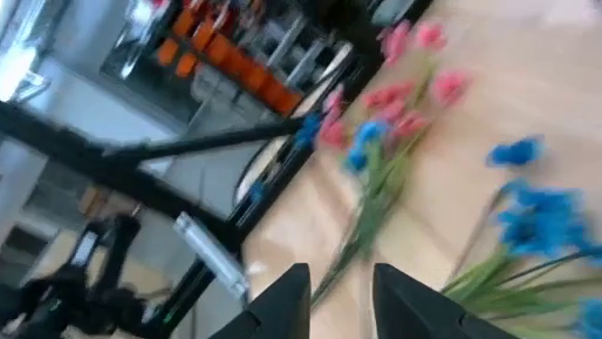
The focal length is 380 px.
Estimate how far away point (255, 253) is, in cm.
54.5
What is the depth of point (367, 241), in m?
0.363
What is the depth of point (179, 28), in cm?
217.2
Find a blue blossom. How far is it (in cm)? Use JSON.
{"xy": [515, 154], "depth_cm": 25.2}
